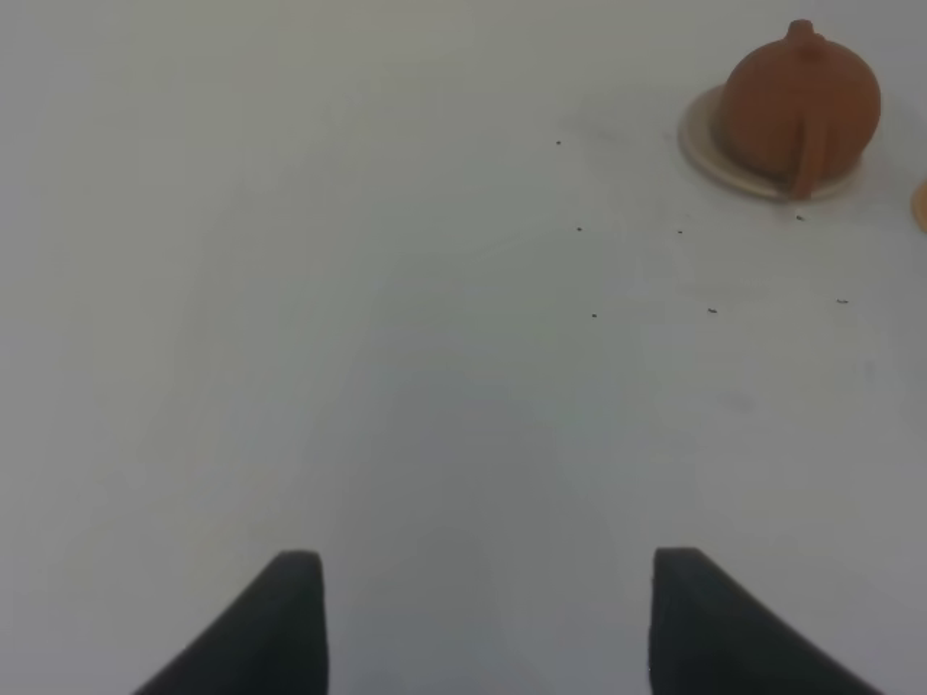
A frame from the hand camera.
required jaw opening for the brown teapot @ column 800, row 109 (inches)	3.3
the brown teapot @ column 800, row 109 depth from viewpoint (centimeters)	49.1
